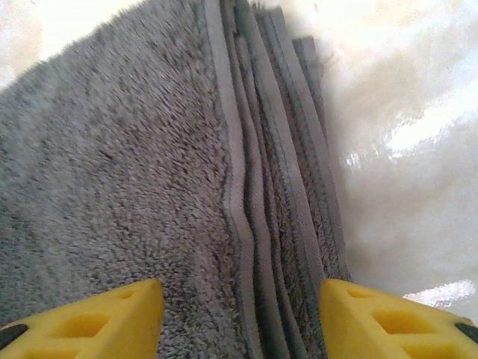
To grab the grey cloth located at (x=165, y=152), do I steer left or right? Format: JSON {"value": "left"}
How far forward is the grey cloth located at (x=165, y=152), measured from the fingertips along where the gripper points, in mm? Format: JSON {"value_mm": 32}
